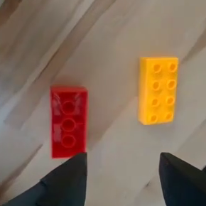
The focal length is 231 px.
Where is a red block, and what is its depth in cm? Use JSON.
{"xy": [69, 121], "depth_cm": 21.4}
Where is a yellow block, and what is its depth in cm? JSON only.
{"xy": [158, 90], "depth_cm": 22.6}
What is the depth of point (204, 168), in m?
0.303
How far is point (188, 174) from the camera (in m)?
0.083
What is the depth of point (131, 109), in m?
0.248
